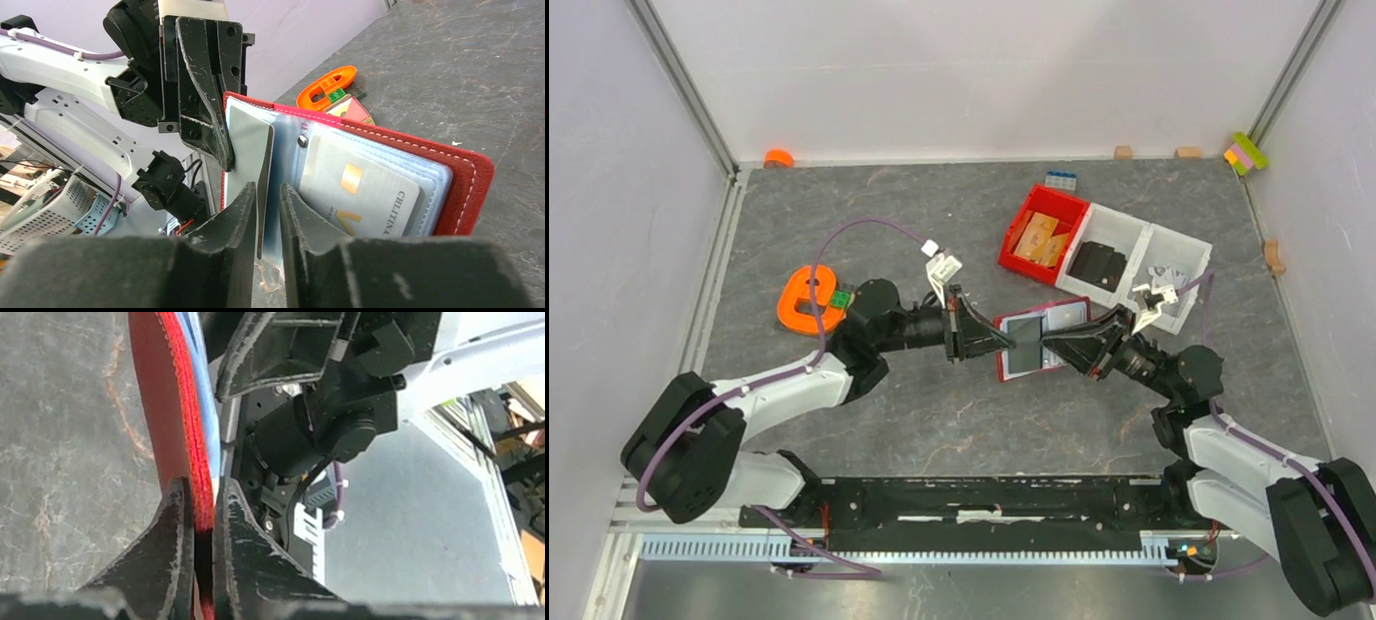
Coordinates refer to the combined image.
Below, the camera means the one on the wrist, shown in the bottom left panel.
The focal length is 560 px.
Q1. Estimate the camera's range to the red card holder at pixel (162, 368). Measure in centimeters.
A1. Somewhere near 13.0 cm.

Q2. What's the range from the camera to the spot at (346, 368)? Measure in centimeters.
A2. I'd estimate 42.8 cm.

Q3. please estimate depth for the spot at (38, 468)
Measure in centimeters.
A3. Depth: 34.9 cm.

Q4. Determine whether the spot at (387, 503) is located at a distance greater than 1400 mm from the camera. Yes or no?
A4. No.

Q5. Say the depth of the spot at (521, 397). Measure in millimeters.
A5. Close to 1399 mm.

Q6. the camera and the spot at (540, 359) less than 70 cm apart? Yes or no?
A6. Yes.

